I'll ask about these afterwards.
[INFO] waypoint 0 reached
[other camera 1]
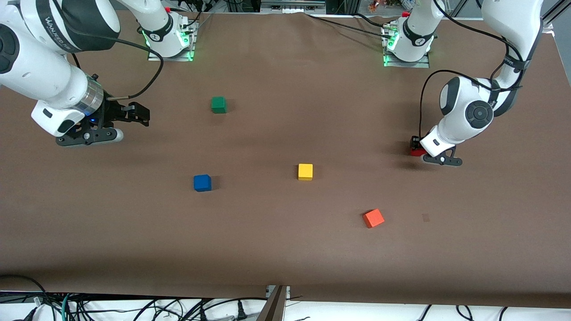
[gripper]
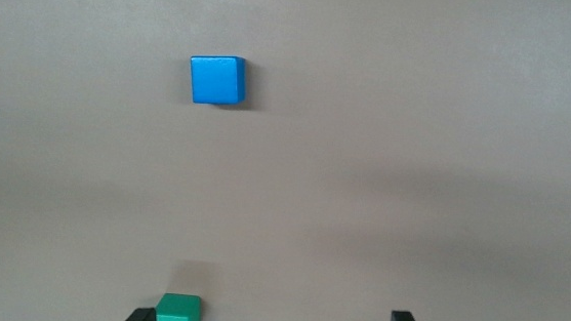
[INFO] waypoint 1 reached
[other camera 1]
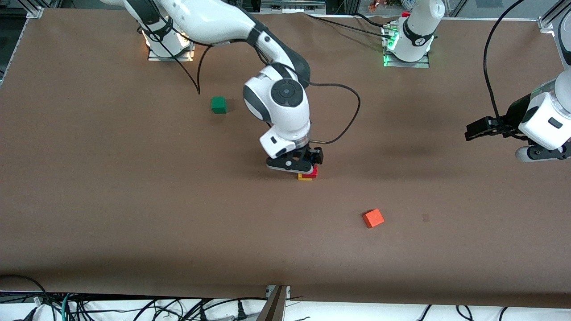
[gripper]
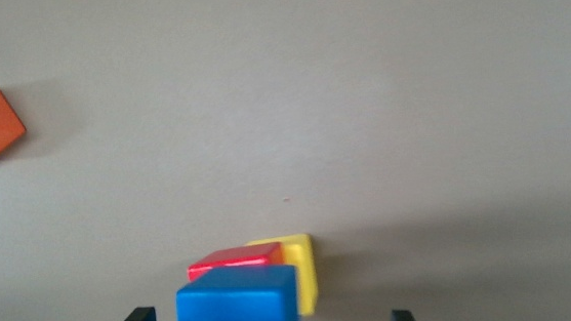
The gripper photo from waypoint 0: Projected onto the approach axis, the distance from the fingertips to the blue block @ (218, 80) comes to 28.5 cm.
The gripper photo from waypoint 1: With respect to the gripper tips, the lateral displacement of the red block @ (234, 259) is 3.0 cm to the left.
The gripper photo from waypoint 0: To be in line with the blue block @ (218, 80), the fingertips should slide 7.9 cm to the left.
